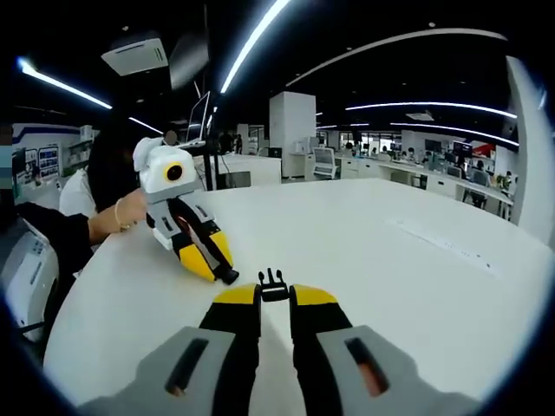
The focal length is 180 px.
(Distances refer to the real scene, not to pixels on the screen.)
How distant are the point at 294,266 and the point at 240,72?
4.55 meters

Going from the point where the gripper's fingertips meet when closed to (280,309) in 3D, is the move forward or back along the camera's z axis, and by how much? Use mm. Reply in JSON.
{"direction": "forward", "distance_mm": 35}

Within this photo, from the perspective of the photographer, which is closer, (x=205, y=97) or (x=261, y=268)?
(x=261, y=268)

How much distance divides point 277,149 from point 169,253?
16.222 feet

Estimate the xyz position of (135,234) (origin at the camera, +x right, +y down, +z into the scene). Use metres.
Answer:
(-0.291, 0.057, 0.291)

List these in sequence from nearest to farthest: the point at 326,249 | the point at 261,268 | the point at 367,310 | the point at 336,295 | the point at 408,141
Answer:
the point at 367,310
the point at 336,295
the point at 261,268
the point at 326,249
the point at 408,141

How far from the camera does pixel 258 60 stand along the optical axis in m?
2.85

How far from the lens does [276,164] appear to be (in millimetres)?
2221

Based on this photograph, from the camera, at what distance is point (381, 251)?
0.26m

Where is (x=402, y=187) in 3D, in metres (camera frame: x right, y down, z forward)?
(0.661, -0.100, 0.792)

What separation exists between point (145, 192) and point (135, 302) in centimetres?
14.3

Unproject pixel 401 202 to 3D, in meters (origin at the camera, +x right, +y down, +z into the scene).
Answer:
(0.451, -0.016, 0.549)

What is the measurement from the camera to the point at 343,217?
0.41m

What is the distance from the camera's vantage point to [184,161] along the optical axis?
206 millimetres

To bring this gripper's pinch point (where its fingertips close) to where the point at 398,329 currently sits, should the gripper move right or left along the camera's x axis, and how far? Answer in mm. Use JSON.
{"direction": "right", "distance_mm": 108}

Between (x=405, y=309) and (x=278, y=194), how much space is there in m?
0.49

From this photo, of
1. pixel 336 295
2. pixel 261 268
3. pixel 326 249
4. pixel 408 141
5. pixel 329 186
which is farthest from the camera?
pixel 408 141

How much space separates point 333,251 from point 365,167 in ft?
8.94

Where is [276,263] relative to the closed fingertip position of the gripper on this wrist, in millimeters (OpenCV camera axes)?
(-12, 23, 114)

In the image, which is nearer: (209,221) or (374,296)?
(374,296)

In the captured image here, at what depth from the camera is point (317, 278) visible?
0.21 m

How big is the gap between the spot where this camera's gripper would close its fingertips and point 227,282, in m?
0.10

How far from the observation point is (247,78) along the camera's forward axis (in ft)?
12.06

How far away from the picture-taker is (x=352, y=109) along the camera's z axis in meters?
4.79

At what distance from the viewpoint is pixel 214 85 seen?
3.82 metres

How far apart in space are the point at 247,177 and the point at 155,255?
2.01 m

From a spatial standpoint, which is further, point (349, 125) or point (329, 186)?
point (349, 125)
